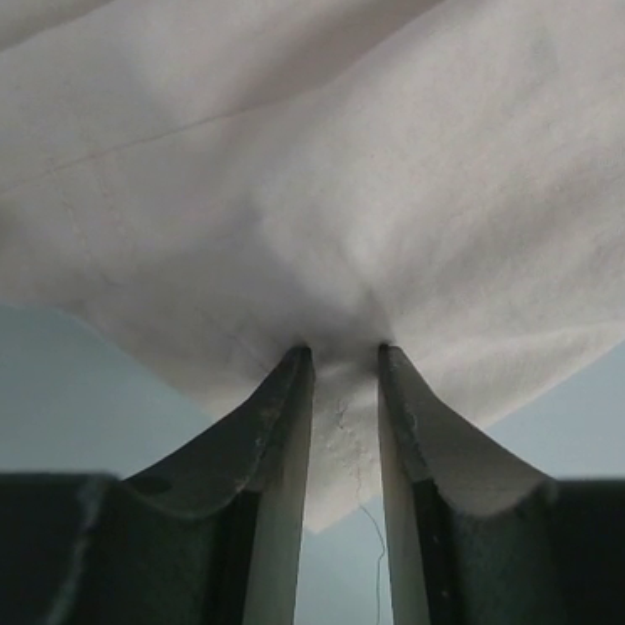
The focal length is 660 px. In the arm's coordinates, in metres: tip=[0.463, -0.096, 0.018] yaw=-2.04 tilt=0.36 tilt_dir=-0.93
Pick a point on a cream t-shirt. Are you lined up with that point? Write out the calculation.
Cream t-shirt: at (392, 126)
Spot straight below the gripper: (340, 362)
Error right in the picture ≈ 0.010 m
Error up in the picture ≈ 0.054 m
Picture right, in the arm's axes = (cos(yaw), sin(yaw)) = (cos(-2.04), sin(-2.04)) = (-0.452, -0.892)
Picture up, in the arm's axes = (-sin(yaw), cos(yaw)) = (0.892, -0.452)
Move = error right · picture right + error up · picture up = 0.010 · (-0.452, -0.892) + 0.054 · (0.892, -0.452) = (0.044, -0.033) m
Target = tip + move = (0.463, -0.096) + (0.044, -0.033) = (0.507, -0.129) m
Distance to move = √(0.044² + (-0.033)²) = 0.055 m
Lined up (within 0.02 m)? 0.055 ≥ 0.02, so no
